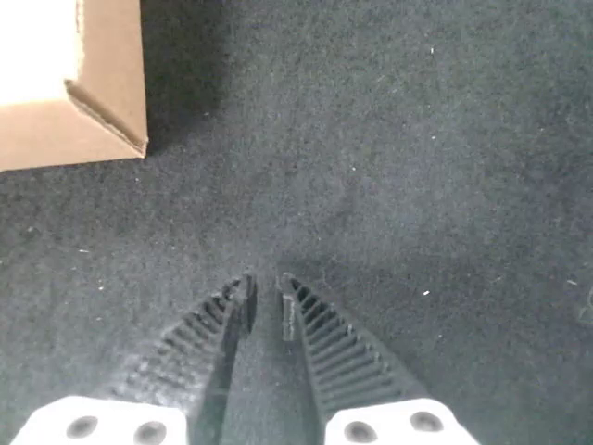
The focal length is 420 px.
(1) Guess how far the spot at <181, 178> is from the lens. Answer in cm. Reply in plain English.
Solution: From where the picture was taken, the spot at <181, 178> is about 14.7 cm away.
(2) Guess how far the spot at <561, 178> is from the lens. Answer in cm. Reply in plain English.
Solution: From where the picture was taken, the spot at <561, 178> is about 14.4 cm away.
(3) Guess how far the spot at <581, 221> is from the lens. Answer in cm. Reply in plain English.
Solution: From where the picture was taken, the spot at <581, 221> is about 14.0 cm away.
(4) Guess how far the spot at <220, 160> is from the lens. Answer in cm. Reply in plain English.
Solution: From where the picture was taken, the spot at <220, 160> is about 14.7 cm away.
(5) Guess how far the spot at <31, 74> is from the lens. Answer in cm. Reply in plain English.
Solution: From where the picture was taken, the spot at <31, 74> is about 9.3 cm away.
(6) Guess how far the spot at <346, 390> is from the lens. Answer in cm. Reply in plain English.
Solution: From where the picture was taken, the spot at <346, 390> is about 8.5 cm away.
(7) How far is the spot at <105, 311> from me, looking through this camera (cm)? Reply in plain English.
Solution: The estimated depth of the spot at <105, 311> from the camera is 14.3 cm.
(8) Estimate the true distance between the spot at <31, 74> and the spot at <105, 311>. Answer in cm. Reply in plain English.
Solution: A string stretched from the spot at <31, 74> to the spot at <105, 311> would measure 8.0 cm.
